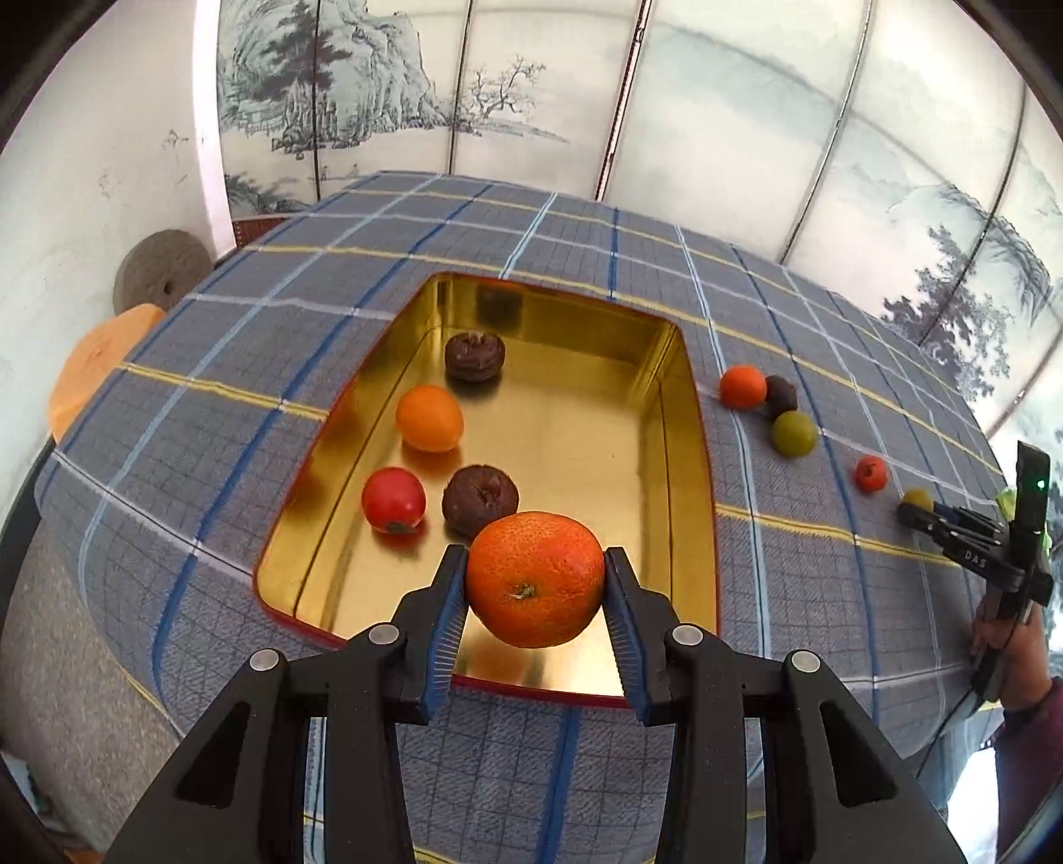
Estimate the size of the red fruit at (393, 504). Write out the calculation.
True span ≈ 3.2 cm
Opposite edges: (393, 466), (393, 536)
Span in the image = 536 - 466 = 70 px
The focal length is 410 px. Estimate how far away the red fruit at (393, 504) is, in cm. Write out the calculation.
Depth = focal length × true span / span in the image = 410 × 3.2 / 70 = 18.7 cm
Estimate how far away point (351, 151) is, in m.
0.941
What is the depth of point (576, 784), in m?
0.129
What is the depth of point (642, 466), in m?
0.239
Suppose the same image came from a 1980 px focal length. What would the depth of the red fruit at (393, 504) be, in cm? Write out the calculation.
Depth = focal length × true span / span in the image = 1980 × 3.2 / 70 = 90.5 cm
